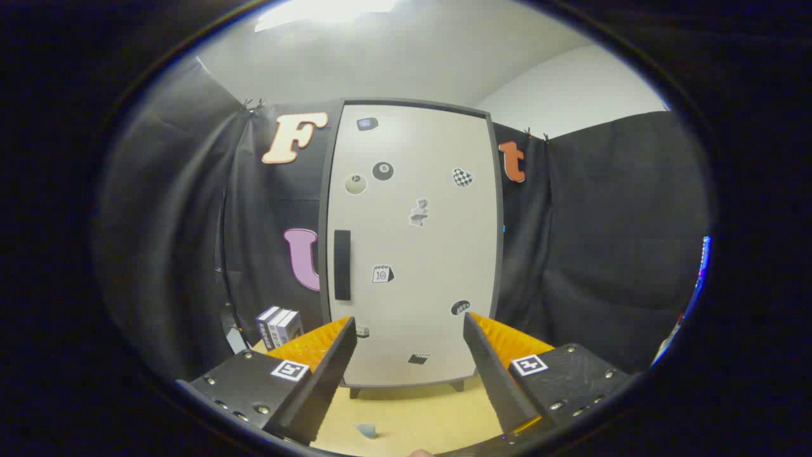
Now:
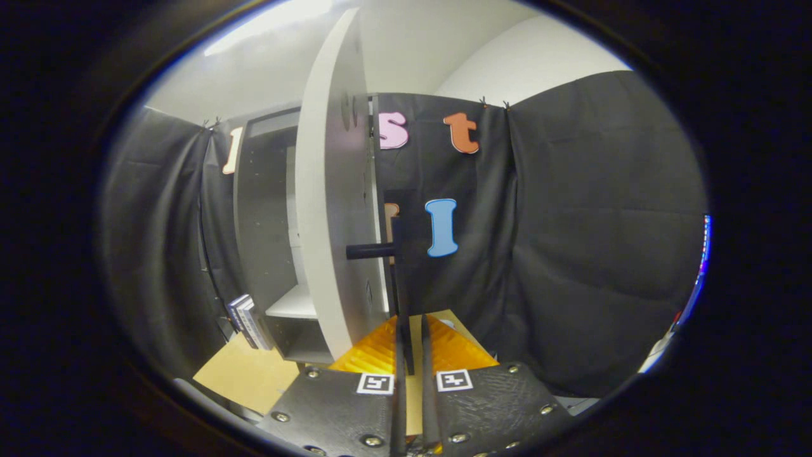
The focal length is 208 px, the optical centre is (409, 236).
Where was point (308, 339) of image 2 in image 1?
hidden
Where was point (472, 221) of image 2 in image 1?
[515, 247]
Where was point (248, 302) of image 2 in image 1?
[282, 317]
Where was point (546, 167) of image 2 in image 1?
[580, 200]
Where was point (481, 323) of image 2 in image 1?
hidden
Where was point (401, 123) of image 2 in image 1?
hidden
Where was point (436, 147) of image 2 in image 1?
hidden
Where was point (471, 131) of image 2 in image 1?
[519, 160]
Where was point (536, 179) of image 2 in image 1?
[571, 211]
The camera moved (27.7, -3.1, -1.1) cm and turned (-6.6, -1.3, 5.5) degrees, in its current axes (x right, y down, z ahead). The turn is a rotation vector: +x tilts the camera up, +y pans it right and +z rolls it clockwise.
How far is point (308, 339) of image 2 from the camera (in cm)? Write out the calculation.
Match in image 1: hidden, so can't triangulate
Depth: about 59.2 cm
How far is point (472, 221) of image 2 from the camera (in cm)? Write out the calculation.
Match in image 1: (515, 247)
Lens distortion: too large to triangulate
Depth: about 105.1 cm
